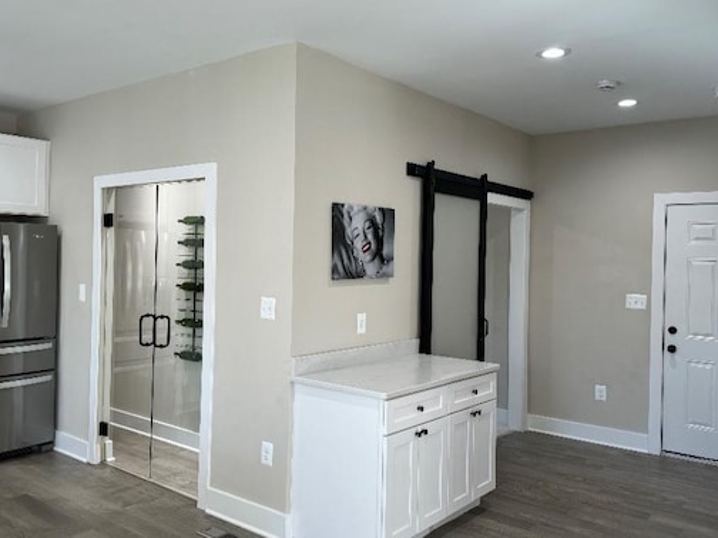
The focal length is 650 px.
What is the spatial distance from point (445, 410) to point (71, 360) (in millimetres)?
2851

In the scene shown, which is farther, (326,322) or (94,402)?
(94,402)

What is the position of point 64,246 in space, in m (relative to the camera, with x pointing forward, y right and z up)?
(4.78, -2.20, 0.17)

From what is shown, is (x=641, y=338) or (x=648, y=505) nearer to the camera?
(x=648, y=505)

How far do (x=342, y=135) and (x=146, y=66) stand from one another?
1288 mm

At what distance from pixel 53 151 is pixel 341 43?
272cm

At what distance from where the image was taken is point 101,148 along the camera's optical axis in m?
4.46

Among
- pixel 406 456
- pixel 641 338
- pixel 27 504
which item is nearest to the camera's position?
pixel 406 456

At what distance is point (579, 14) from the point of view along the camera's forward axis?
2975 mm

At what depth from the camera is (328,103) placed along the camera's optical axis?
357cm

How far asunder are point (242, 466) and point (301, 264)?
1.18m

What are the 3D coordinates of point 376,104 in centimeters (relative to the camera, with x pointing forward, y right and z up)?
(391, 11, 100)

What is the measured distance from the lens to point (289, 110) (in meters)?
3.38

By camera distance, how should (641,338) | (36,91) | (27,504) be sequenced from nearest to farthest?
(27,504) → (36,91) → (641,338)

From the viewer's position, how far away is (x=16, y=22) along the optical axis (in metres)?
3.12

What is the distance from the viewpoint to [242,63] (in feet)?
11.8

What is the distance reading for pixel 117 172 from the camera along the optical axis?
14.2 ft

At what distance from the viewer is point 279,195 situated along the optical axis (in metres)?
3.41

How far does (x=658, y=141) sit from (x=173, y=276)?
3.90 meters

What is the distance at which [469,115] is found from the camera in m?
4.84

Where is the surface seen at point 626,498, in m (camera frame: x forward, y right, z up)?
(4.18, 1.69, -1.45)

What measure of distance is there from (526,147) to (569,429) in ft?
8.10
